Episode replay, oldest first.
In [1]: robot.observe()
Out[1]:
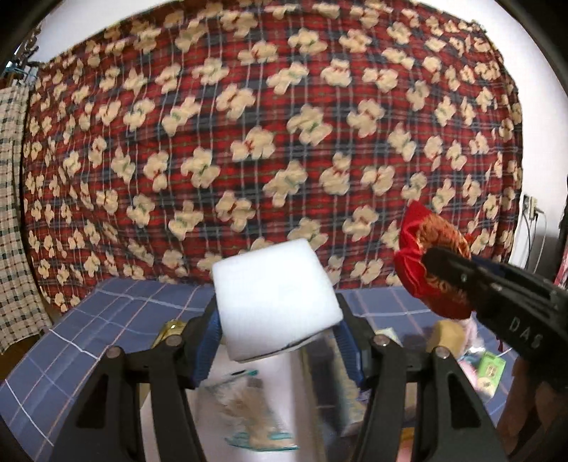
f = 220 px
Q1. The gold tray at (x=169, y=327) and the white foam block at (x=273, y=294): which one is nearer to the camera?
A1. white foam block

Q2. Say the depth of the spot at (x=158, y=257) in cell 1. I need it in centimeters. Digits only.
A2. 43.2

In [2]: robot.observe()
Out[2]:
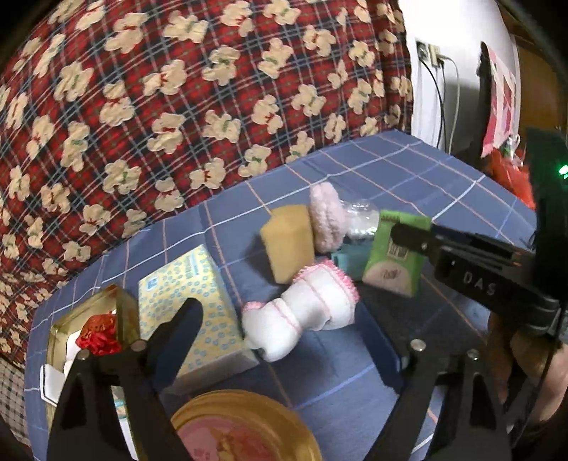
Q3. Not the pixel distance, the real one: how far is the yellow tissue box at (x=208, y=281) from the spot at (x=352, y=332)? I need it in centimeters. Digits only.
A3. 13.6

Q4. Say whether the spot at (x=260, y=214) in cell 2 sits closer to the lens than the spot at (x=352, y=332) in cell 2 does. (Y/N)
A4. N

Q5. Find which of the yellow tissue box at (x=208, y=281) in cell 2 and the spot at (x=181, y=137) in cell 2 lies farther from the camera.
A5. spot at (x=181, y=137) in cell 2

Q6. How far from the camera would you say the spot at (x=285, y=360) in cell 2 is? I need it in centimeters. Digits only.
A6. 17.0

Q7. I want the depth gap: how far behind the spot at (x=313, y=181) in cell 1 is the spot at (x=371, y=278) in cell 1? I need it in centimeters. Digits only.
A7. 9.3

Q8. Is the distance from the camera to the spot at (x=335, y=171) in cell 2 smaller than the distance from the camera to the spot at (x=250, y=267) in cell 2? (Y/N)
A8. N

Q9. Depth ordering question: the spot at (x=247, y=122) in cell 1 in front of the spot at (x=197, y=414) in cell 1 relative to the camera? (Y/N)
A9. N

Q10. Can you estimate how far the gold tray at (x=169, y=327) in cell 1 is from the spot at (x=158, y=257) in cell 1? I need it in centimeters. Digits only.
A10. 22.1

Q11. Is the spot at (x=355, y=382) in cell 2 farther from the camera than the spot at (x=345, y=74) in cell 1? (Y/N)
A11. N

